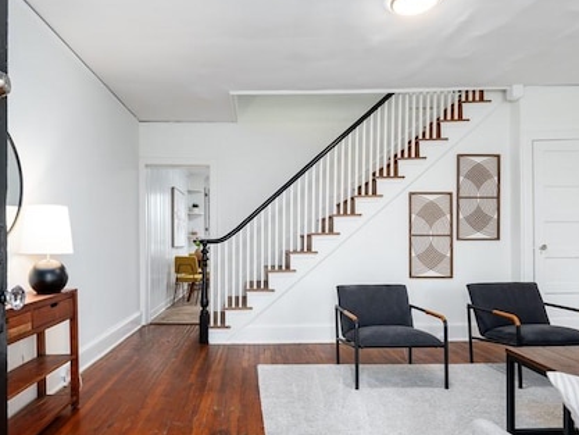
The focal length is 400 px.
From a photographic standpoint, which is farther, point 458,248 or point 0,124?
point 458,248

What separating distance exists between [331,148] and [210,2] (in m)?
2.49

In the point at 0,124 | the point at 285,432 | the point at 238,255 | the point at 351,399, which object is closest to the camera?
the point at 0,124

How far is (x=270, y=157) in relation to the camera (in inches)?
221

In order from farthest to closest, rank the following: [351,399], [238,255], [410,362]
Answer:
[238,255] > [410,362] > [351,399]

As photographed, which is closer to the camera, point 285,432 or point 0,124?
point 0,124

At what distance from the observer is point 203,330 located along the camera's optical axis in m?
4.39

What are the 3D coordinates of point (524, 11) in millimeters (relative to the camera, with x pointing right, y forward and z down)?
(1664, 3146, -1470)

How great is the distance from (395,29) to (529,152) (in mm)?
2512

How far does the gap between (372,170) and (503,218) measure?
5.17 feet

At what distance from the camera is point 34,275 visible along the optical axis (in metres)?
2.36

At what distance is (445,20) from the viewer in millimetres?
3160

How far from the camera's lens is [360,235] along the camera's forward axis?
4.79 meters

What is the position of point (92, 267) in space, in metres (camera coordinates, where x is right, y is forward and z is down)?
(-1.83, 3.53, 0.46)

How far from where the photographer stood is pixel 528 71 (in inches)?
171

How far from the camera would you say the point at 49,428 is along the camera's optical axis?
7.63ft

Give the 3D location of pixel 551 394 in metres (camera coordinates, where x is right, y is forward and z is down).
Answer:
(1.88, 3.07, 1.28)

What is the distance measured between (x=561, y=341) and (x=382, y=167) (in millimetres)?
2567

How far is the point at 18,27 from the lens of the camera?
96.8 inches

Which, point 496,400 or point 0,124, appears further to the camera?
point 496,400

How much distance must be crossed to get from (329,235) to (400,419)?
238cm

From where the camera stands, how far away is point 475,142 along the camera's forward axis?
196 inches

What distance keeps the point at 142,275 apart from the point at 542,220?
4.83 metres
